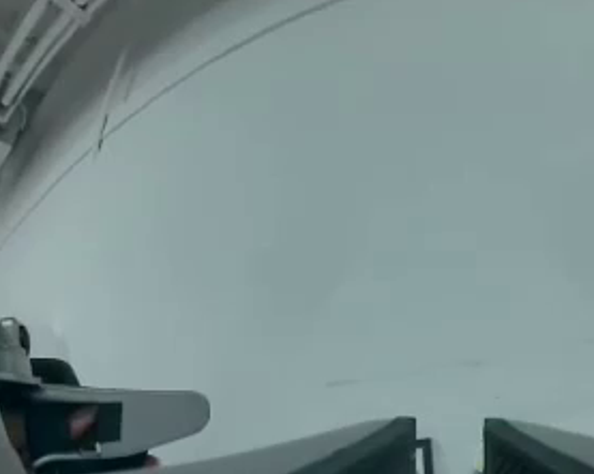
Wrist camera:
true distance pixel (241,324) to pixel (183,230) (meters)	0.371
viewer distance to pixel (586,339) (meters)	0.356
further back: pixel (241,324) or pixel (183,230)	pixel (183,230)
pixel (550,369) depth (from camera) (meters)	0.381
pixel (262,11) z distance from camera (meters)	1.193
